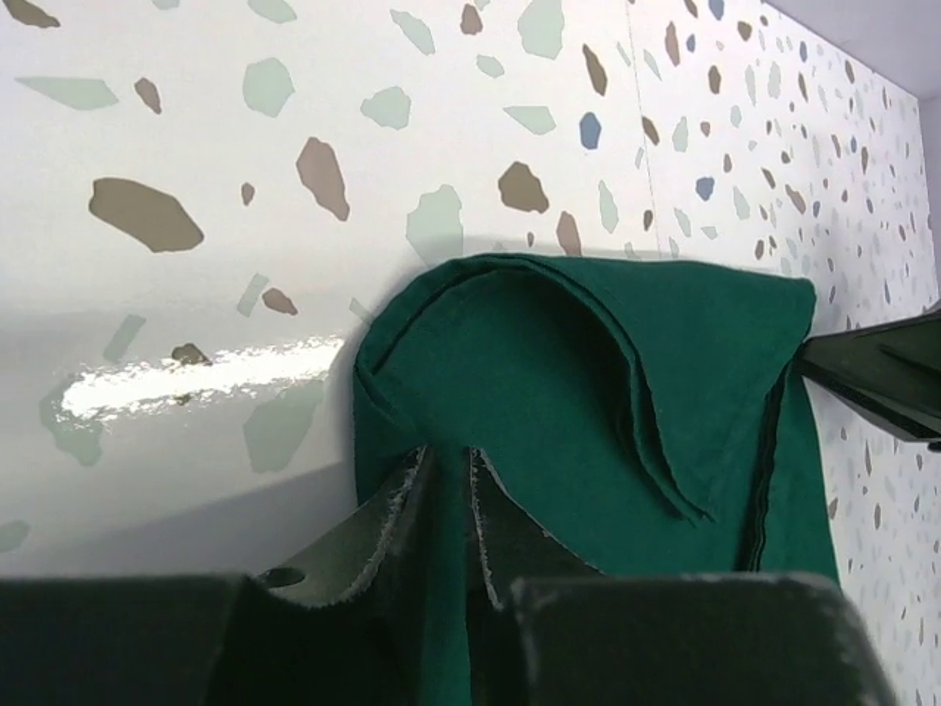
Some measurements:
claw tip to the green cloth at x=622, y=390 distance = 91 mm.
